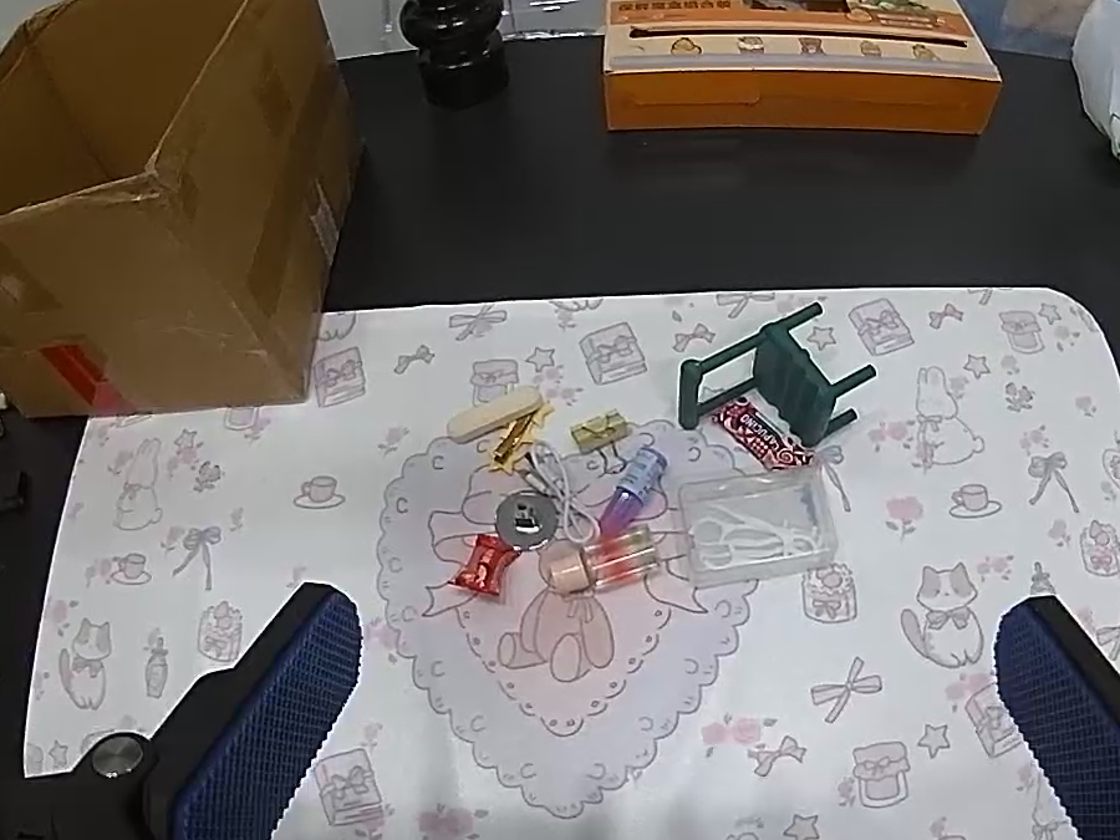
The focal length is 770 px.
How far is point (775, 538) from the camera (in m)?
0.44
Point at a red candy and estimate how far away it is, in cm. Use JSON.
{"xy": [744, 423], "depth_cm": 46.9}
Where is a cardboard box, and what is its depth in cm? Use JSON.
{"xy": [688, 52], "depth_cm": 57.6}
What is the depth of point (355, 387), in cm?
49.1
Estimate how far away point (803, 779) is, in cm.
36.7
